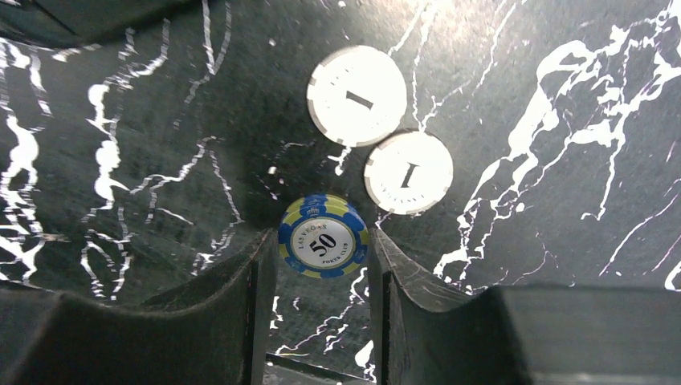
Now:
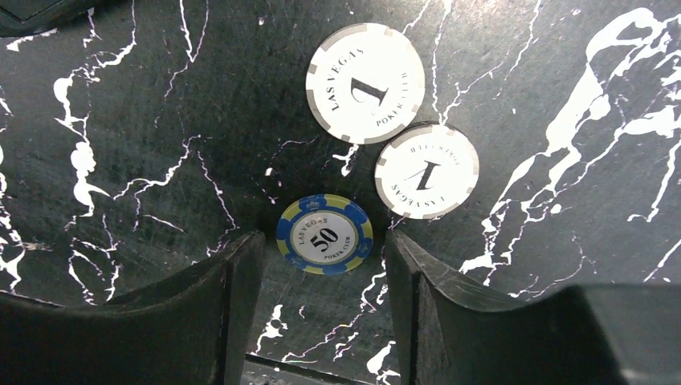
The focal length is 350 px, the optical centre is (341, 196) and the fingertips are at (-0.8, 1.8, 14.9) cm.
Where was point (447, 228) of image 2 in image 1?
[427, 223]
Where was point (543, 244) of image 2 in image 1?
[510, 239]
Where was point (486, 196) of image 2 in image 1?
[460, 195]
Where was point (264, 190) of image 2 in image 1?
[267, 187]
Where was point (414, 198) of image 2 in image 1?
[398, 195]
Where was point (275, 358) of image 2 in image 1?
[270, 351]
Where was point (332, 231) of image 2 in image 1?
[331, 237]
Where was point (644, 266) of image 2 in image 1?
[598, 261]
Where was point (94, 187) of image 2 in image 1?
[115, 182]
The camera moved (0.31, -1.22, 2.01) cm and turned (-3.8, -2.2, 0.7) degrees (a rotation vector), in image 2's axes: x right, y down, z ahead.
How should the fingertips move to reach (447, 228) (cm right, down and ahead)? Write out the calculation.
Same point in image 1: (427, 223)
Lens distortion: small
Corrected for the turn = (427, 223) rotated by (3.8, 2.2, -0.7) degrees = (441, 199)
Shift in y = 199 - 228 = -29 px
Pixels from centre = 199 - 196 = 3 px
Depth = (focal length · move down - pixels from centre · move ahead) / shift = (350 · (-1.22) - 3 · 2.01) / (-29) = (-427 - 6.03) / (-29) = -433.03 / (-29) = 14.9 cm
Right of the camera = (x - centre x) · depth / focal length = (447 - 341) · 14.9 / 350 = 4.5 cm
Down from the camera = (y - centre y) · depth / focal length = (228 - 196) · 14.9 / 350 = 1.4 cm
From the fingertips = (right, down, depth) - fingertips = (4.5, 1.4, 14.9) - (-0.8, 1.8, 14.9) = (5.3, -0.4, 0.0) cm
Between the fingers? no
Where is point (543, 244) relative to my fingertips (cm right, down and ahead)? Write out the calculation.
Same point in image 1: (510, 239)
Lens distortion: small
Corrected for the turn = (510, 239) rotated by (3.8, 2.2, -0.7) degrees = (526, 214)
Shift in y = 214 - 244 = -30 px
Pixels from centre = 214 - 196 = 18 px
Depth = (focal length · move down - pixels from centre · move ahead) / shift = (350 · (-1.22) - 18 · 2.01) / (-30) = (-427 - 36.18) / (-30) = -463.18 / (-30) = 15.4 cm
Right of the camera = (x - centre x) · depth / focal length = (543 - 341) · 15.4 / 350 = 8.9 cm
Down from the camera = (y - centre y) · depth / focal length = (244 - 196) · 15.4 / 350 = 2.1 cm
From the fingertips = (right, down, depth) - fingertips = (8.9, 2.1, 15.4) - (-0.8, 1.8, 14.9) = (9.7, 0.3, 0.5) cm
Between the fingers? no
